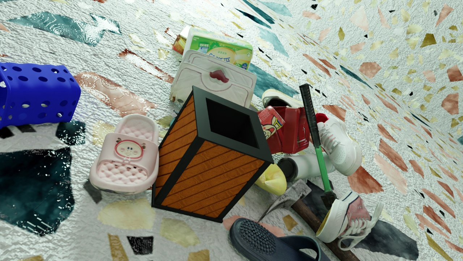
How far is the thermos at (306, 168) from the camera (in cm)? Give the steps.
Edges: (282, 170), (330, 160)
Actual size across the line of sight: about 13.6 cm
Apparent size = sqrt((330 - 282)^2 + (170 - 160)^2) = 49 px
Focal length: about 330 px
Depth = focal length * actual size / apparent size = 330 * 13.6 / 49 = 91.6 cm
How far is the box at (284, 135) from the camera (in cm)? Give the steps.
Edges: (263, 129), (309, 129)
Actual size across the line of sight: about 12.7 cm
Apparent size = 309 - 263 = 46 px
Depth = focal length * actual size / apparent size = 330 * 12.7 / 46 = 91.1 cm
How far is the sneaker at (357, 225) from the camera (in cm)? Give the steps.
Edges: (354, 192), (326, 243)
Actual size across the line of sight: about 12.4 cm
Apparent size = sqrt((354 - 326)^2 + (243 - 192)^2) = 58 px
Depth = focal length * actual size / apparent size = 330 * 12.4 / 58 = 70.6 cm
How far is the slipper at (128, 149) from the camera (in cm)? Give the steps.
Edges: (128, 114), (128, 194)
Actual size across the line of sight: about 14.2 cm
Apparent size = 194 - 114 = 80 px
Depth = focal length * actual size / apparent size = 330 * 14.2 / 80 = 58.6 cm
